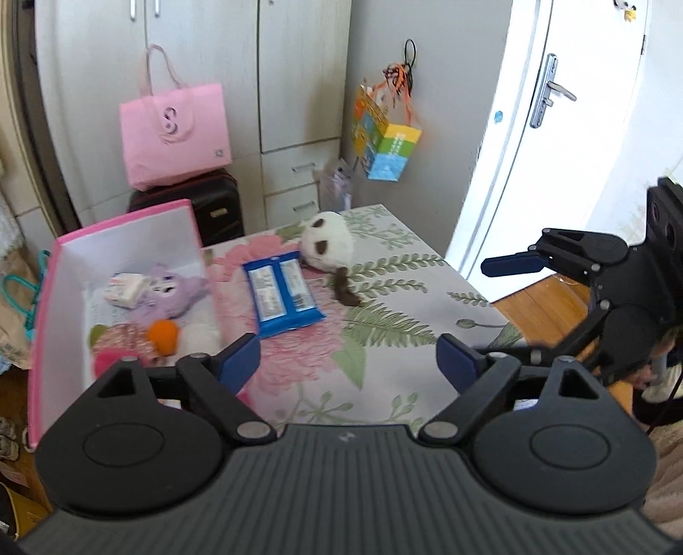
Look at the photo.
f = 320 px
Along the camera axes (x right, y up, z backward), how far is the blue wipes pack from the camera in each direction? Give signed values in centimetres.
[-7.6, -3.8, -38.6]
